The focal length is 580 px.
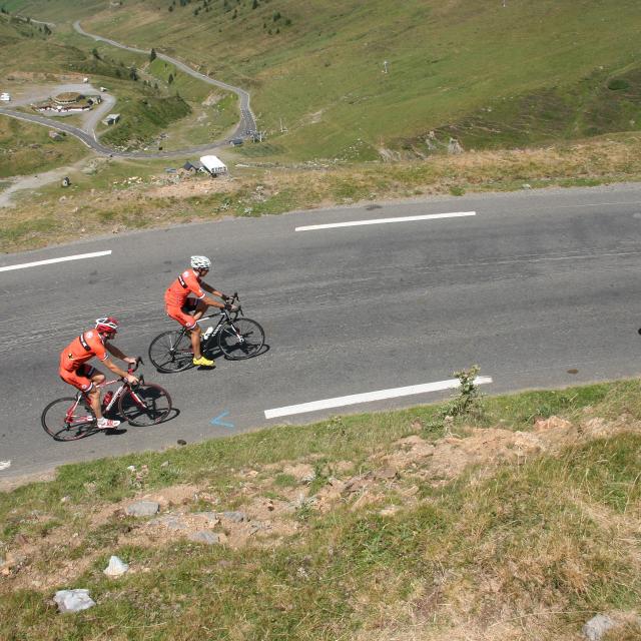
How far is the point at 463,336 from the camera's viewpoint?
45.4ft

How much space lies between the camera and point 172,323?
47.4ft

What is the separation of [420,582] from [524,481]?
1.88 meters

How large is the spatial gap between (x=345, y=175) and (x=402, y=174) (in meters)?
2.04

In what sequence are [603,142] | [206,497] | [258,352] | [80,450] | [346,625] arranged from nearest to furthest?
1. [346,625]
2. [206,497]
3. [80,450]
4. [258,352]
5. [603,142]

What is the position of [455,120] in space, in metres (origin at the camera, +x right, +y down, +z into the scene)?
(15.06, -22.34, 64.88)

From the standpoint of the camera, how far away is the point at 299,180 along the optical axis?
67.4 ft

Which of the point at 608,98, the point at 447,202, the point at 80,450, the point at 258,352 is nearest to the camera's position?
the point at 80,450

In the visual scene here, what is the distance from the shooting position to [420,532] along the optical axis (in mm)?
6926

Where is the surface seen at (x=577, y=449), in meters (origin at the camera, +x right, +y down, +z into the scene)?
(3.40, 1.71, 7.69)

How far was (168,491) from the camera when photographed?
31.3 ft

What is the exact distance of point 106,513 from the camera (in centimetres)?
897

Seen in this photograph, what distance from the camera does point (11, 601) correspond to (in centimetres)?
673

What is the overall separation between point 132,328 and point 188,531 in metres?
7.37

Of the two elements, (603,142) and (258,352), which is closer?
(258,352)

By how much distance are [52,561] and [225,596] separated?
267cm

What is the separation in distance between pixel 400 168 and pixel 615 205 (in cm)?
734

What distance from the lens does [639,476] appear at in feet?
23.0

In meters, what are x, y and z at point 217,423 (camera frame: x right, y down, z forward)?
(-2.10, 2.10, 11.85)

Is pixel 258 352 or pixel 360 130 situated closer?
pixel 258 352

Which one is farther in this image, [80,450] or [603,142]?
[603,142]

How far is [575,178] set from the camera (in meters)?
20.6

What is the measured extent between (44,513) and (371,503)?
5262 millimetres
